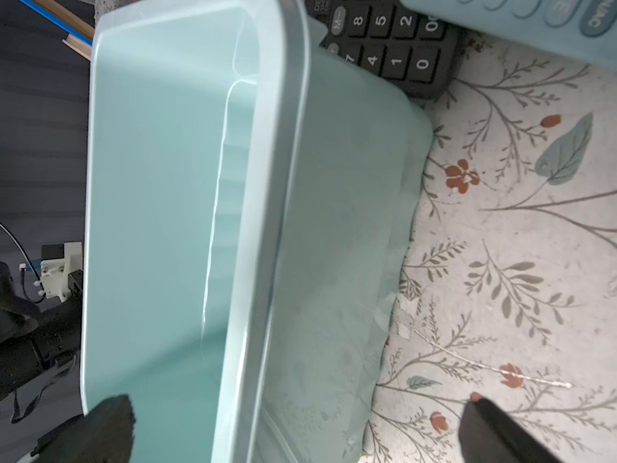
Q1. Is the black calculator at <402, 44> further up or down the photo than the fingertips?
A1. Up

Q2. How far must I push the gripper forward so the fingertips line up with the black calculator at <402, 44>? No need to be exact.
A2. 0.17 metres

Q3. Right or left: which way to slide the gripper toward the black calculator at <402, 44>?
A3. Right

